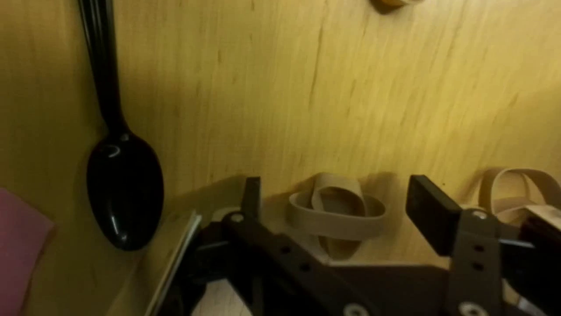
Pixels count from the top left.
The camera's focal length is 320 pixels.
Locate the table with one point.
=> (263, 100)
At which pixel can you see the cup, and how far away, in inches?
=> Not in the image.
Compute the depth of the spoon in camera coordinates. Round it.
=> 6 inches.
